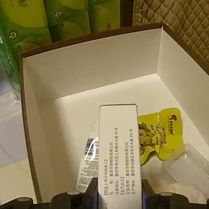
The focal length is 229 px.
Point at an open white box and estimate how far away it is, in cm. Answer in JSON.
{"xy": [93, 69], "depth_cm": 38.7}
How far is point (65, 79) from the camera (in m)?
0.38
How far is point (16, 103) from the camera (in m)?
0.41
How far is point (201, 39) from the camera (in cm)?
64.7
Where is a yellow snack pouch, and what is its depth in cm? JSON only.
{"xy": [159, 133], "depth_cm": 34.6}
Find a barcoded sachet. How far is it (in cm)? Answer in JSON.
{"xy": [89, 161], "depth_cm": 31.9}
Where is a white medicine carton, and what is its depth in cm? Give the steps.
Pixel: (118, 155)
Endpoints: (97, 176), (140, 174)
Size in the image = √((140 − 97)² + (176 − 174)²) = 43 px
Physical size ≈ 2.5 cm
Depth = focal length × physical size / size in the image = 229 × 2.5 / 43 = 13.3 cm
